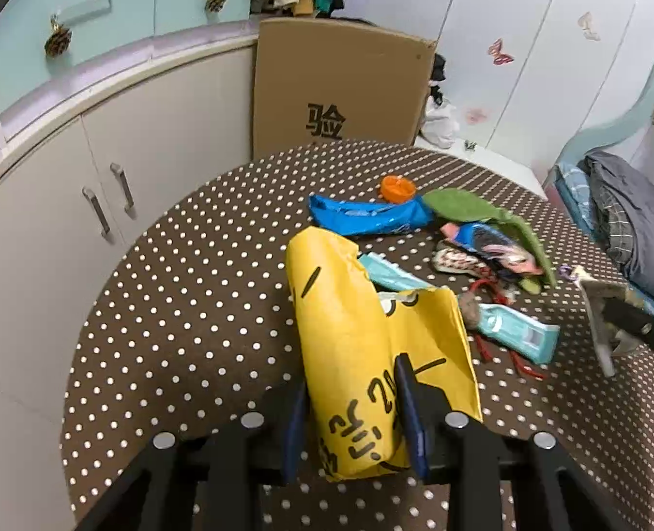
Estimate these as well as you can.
Q1. Is the crumpled yellow paper bag located at <350, 314> out past 0.2 m from the camera?
A1. nope

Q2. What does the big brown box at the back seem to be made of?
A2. Corrugated cardboard

Q3. Looking at this photo, is the blue wrapper located at <369, 215> or the teal packet located at <514, 328> farther from where the picture was taken?
A3. blue wrapper

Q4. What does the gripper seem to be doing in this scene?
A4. It seems to be handling a yellow bag or cloth with black lettering on a table.

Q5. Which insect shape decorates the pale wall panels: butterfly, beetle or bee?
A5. Butterfly

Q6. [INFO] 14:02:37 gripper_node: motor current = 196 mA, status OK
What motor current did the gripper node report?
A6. The gripper node reported a motor current of 196 mA.

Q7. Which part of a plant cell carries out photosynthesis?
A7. The chloroplast

